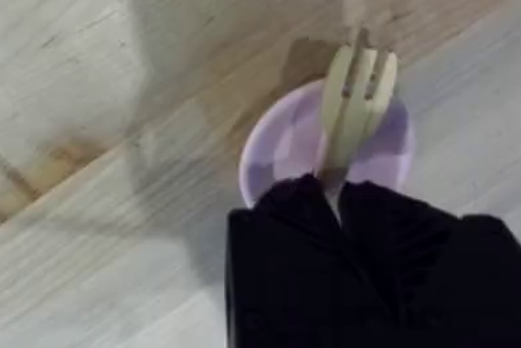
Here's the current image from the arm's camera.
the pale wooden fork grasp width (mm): 24
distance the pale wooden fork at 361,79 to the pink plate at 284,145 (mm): 42
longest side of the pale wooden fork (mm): 52
